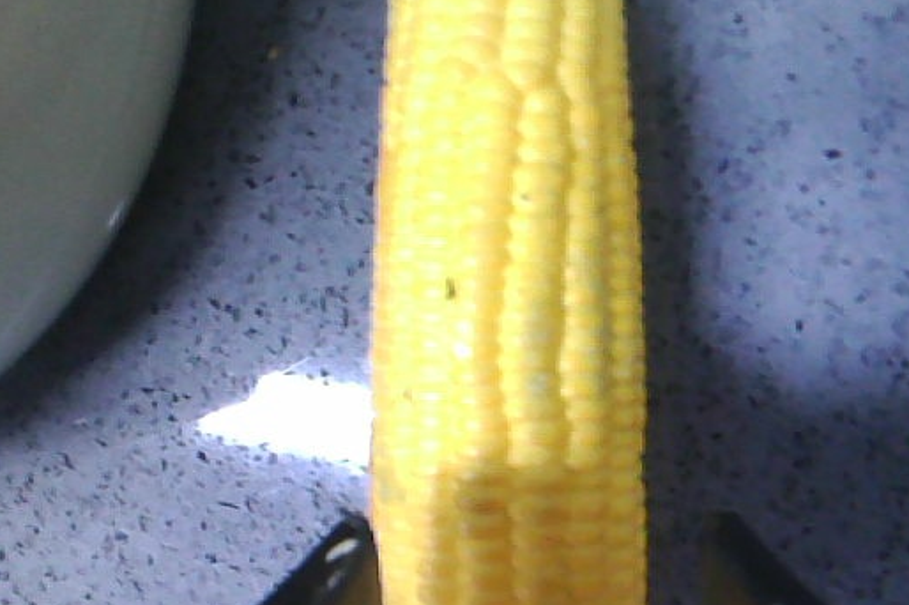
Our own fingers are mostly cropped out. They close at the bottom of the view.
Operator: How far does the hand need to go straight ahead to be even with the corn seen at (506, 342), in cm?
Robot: 2.1 centimeters
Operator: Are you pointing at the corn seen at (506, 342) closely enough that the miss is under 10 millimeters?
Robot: no
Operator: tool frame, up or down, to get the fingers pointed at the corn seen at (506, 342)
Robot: up
